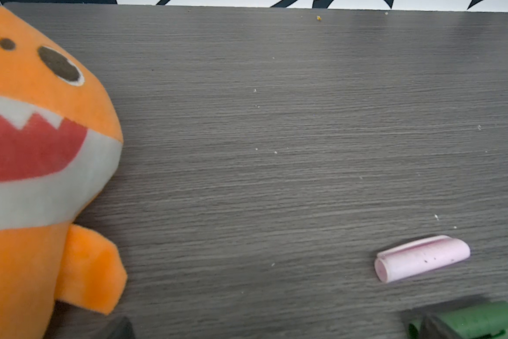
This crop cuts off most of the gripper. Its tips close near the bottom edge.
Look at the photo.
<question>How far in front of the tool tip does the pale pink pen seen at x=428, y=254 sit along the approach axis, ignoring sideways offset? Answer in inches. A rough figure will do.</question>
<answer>3 in.</answer>
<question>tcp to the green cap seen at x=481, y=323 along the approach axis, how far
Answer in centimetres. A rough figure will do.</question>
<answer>4 cm.</answer>
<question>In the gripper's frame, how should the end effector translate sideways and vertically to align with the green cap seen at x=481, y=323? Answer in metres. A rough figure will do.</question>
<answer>Right 0.11 m, down 0.05 m.</answer>
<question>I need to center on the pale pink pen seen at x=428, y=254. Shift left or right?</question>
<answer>Right.</answer>
